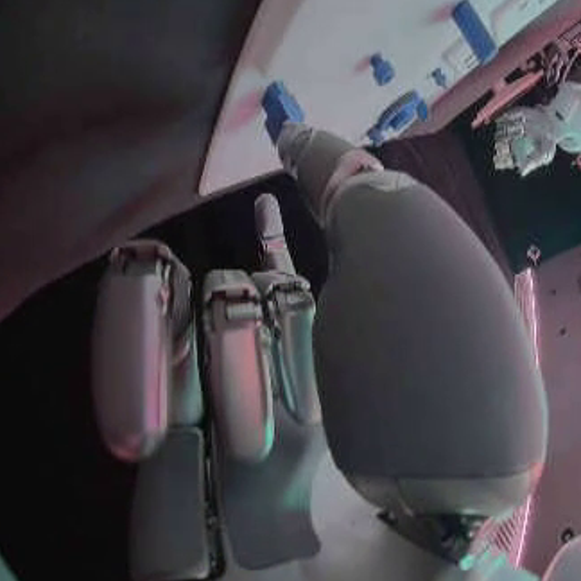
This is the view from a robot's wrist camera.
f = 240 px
Question: How much distance separates the camera from the spot at pixel column 178, row 203?
Answer: roughly 19.2 cm

Question: Who's farther from the camera here, the spot at pixel column 436, row 78 or the spot at pixel column 212, row 122?
Answer: the spot at pixel column 436, row 78

Question: what is distance of the spot at pixel column 171, row 36 to the camera
Answer: roughly 7.0 cm

Question: What is the direct line distance between the spot at pixel column 400, row 38 and the spot at pixel column 171, row 36?
Answer: roughly 13.5 cm

